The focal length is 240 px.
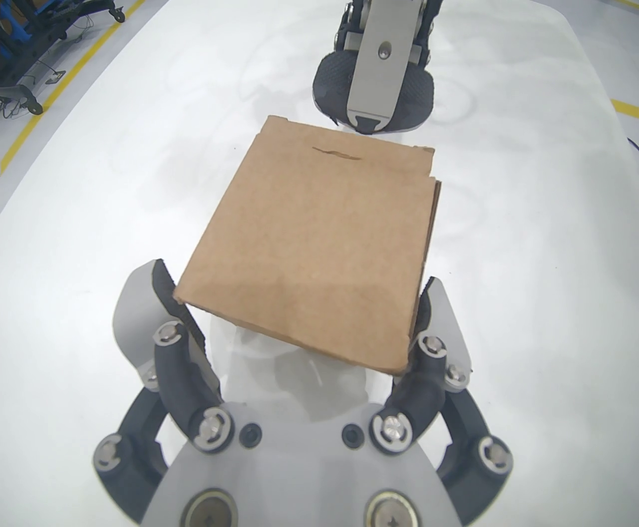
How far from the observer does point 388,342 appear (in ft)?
0.253

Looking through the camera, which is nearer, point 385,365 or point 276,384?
point 385,365

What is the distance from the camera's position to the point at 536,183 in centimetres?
19.0

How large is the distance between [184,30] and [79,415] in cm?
42.3

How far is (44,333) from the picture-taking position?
15.9 cm

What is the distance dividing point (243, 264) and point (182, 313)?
1.25 inches

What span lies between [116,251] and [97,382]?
94 mm

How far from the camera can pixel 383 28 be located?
93mm

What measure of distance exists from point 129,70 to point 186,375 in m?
0.366

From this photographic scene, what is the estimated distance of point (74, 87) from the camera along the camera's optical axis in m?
1.292

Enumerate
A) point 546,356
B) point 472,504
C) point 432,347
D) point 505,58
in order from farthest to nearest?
point 505,58 → point 546,356 → point 432,347 → point 472,504

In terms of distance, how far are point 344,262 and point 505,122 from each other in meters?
0.260

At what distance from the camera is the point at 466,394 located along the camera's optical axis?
0.078m

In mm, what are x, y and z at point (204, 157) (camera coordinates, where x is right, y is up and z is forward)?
(-89, 97, 208)

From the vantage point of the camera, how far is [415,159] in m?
0.105

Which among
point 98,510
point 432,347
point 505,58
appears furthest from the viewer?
point 505,58

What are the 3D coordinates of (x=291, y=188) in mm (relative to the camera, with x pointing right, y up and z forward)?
(-6, 32, 98)

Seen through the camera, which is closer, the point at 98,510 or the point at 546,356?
the point at 98,510

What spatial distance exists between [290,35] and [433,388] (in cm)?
37.0

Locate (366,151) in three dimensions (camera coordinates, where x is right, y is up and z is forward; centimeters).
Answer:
(2.8, 5.3, 10.7)

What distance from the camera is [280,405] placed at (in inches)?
5.53

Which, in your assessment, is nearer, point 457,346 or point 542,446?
point 457,346

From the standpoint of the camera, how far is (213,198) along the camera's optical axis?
7.61 inches
